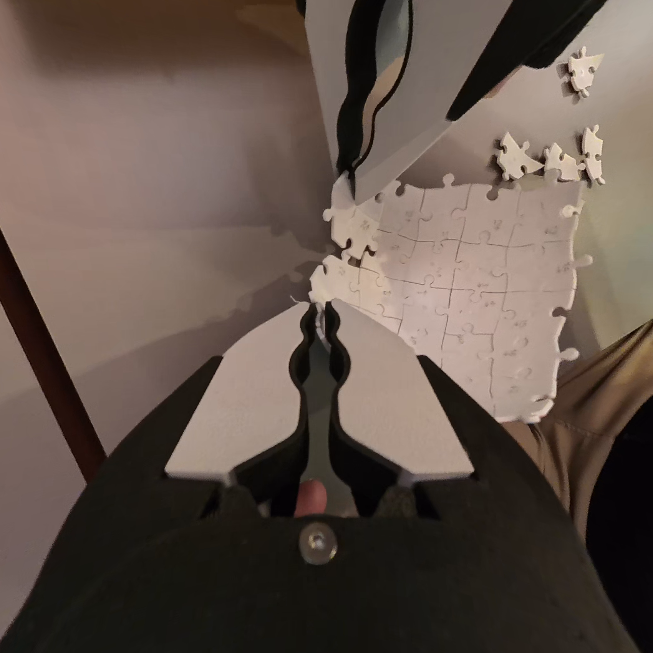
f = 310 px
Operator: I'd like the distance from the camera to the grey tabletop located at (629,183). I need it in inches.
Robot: It's about 11.1 in away.
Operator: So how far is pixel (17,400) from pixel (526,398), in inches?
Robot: About 8.7 in, straight-line.
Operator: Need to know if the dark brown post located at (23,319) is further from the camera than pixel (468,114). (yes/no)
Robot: No
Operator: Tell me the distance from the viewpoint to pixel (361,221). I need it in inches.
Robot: It's about 6.6 in away.
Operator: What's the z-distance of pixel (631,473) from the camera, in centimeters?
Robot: I'd say 28.9 cm.
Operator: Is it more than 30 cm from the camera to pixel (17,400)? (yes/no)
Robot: No
